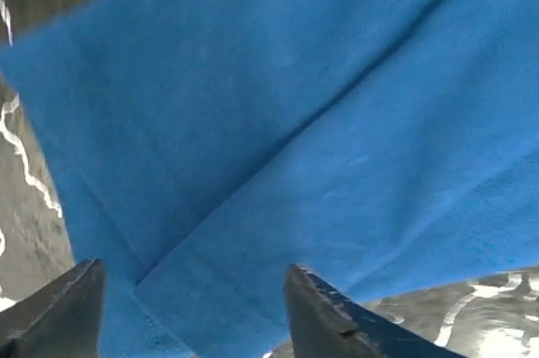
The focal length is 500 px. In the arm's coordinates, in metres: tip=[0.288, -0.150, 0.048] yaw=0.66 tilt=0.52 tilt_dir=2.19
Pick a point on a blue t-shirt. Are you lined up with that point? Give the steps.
Blue t-shirt: at (339, 95)
Going straight down, the gripper lands at: (193, 250)
Gap right in the picture ≈ 0.048 m
Gap up in the picture ≈ 0.052 m
Picture right, in the arm's axes = (cos(yaw), sin(yaw)) = (cos(0.66), sin(0.66)) = (0.790, 0.613)
Picture up, in the arm's axes = (-sin(yaw), cos(yaw)) = (-0.613, 0.790)
Move = gap right × picture right + gap up × picture up = 0.048 × (0.790, 0.613) + 0.052 × (-0.613, 0.790) = (0.006, 0.071) m
Target = tip + move = (0.288, -0.150) + (0.006, 0.071) = (0.294, -0.079) m
Length of the move = √(0.006² + 0.071²) = 0.071 m
Lined up (within 0.02 m)? 0.071 ≥ 0.02, so no
